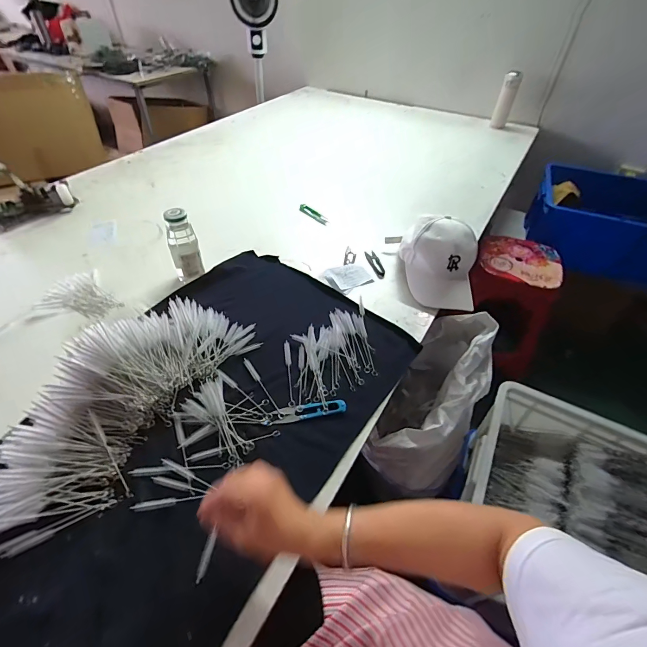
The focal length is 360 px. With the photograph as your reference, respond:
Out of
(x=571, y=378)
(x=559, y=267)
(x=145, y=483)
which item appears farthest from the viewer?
(x=571, y=378)

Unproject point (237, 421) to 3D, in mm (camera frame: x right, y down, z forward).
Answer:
(-134, 150, 554)

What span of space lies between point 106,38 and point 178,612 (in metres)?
2.556

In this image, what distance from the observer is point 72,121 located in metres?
1.533

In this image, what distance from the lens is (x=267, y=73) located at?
5.710 feet

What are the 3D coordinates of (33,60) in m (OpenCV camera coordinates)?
(-1.672, -1.517, 1.928)

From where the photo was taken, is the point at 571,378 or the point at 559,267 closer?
the point at 559,267

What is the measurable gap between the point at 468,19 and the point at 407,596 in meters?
1.652

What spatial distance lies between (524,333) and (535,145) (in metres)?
0.791

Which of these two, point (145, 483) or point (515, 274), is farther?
point (515, 274)

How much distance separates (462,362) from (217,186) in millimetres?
816

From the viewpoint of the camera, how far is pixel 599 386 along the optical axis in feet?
4.136

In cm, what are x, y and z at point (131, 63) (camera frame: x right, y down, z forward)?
(-93.5, -126.7, 164.5)

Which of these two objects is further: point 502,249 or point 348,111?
point 348,111

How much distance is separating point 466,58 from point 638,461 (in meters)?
1.379

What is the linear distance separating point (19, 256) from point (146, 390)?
57.4cm

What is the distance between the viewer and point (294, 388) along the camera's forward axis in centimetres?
60.1

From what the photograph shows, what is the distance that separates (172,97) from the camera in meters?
1.766

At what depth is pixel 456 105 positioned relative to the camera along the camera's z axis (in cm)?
142.3

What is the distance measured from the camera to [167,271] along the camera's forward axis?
0.773 metres

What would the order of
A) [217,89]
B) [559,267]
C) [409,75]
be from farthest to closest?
1. [217,89]
2. [409,75]
3. [559,267]

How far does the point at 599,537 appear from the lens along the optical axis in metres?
0.679

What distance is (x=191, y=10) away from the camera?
196.0 centimetres
